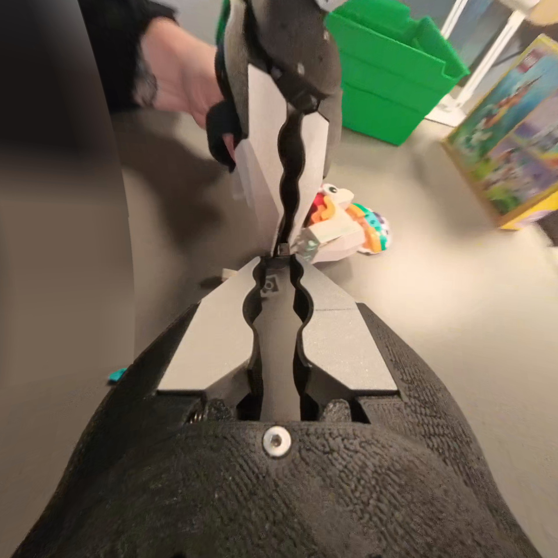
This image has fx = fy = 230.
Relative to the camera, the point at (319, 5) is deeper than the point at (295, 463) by 10 centimetres.
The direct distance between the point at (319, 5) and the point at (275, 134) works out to 10 centimetres.
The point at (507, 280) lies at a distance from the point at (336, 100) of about 28 centimetres.
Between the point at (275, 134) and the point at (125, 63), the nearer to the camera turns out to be the point at (275, 134).
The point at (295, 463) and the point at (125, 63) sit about 30 centimetres from each other.
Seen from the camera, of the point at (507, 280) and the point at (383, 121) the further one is the point at (383, 121).
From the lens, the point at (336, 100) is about 17 centimetres away.
